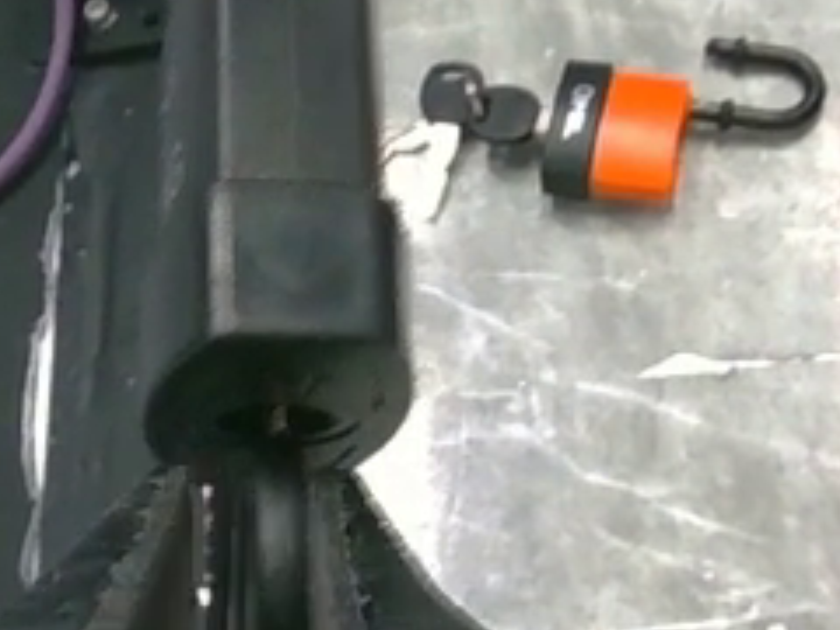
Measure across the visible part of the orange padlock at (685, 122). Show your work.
Physical span ≈ 9.2 cm
Edge pixels: (545, 146), (825, 100)
Span in pixels = √((825 - 545)² + (146 - 100)²) = 284 px
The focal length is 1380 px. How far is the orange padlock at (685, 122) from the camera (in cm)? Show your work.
Depth = focal length · physical span / span in pixels = 1380 · 9.2 / 284 = 44.7 cm
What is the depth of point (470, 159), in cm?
48.1
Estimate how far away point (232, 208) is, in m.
0.13
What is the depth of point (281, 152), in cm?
13.5
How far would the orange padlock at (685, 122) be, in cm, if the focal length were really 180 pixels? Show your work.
Depth = focal length · physical span / span in pixels = 180 · 9.2 / 284 = 5.8 cm
